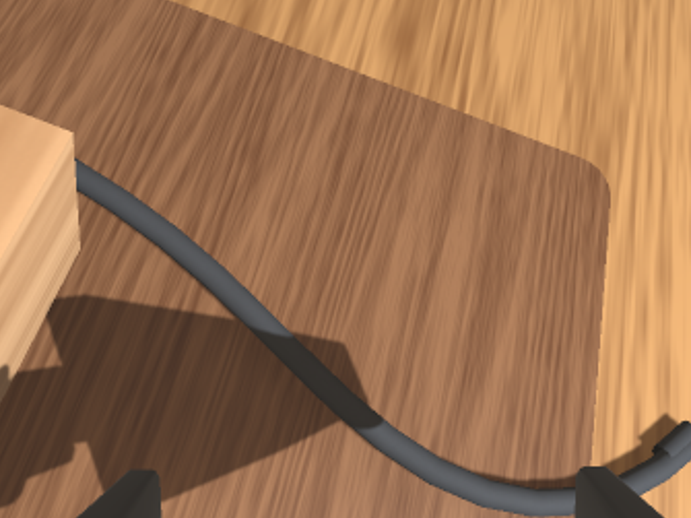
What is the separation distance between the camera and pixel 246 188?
8.11 inches

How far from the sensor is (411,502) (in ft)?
0.62

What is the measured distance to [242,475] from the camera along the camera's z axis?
18.1 centimetres

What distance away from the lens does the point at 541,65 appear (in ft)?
0.82

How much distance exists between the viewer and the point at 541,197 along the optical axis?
23.1cm

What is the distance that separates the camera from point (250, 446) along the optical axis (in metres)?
0.18

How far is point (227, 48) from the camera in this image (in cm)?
22.0

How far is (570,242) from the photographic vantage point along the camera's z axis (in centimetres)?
22.8
